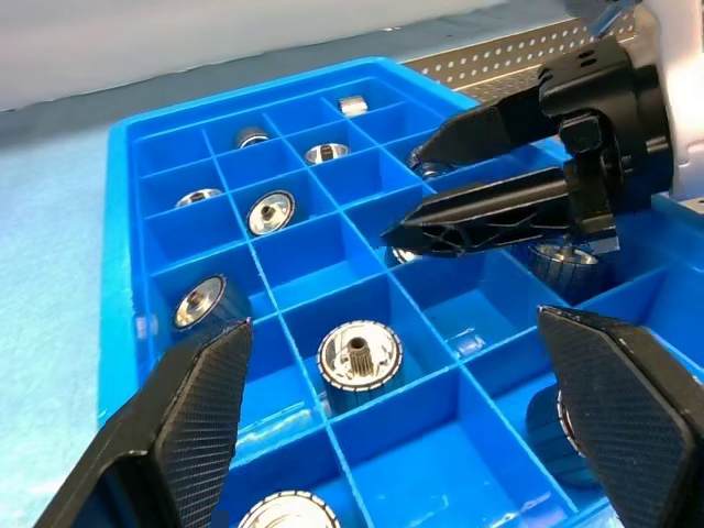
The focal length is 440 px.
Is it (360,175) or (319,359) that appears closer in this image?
(319,359)

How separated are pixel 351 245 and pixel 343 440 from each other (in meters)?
0.111

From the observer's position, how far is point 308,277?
25.4 cm

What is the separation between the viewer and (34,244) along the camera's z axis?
0.348 metres

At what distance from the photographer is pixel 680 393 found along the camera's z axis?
0.205ft

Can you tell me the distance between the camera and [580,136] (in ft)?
0.476

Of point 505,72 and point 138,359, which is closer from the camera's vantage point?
point 138,359

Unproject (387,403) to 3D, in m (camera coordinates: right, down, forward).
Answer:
(0.014, 0.051, 0.163)

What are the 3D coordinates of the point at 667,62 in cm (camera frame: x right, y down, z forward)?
(9.4, -6.2, 12.6)

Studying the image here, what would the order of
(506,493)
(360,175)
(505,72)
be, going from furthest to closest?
(505,72) → (360,175) → (506,493)

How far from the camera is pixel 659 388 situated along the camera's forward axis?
0.064 meters

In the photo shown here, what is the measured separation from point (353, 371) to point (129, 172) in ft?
0.644

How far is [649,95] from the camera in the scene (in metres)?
0.132

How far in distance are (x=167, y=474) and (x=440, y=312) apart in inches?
7.28

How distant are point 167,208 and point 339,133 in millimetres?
131

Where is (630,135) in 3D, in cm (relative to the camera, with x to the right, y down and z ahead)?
(9.2, -4.4, 13.9)

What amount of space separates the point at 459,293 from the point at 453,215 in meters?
0.078

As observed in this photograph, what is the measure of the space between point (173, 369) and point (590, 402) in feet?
0.255

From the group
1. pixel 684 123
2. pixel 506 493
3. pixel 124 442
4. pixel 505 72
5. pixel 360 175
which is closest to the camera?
pixel 124 442

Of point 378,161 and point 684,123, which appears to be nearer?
point 684,123

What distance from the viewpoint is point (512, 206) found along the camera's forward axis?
15.7 cm

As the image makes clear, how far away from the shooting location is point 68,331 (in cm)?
27.4

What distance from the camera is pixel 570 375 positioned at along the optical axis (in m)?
0.091
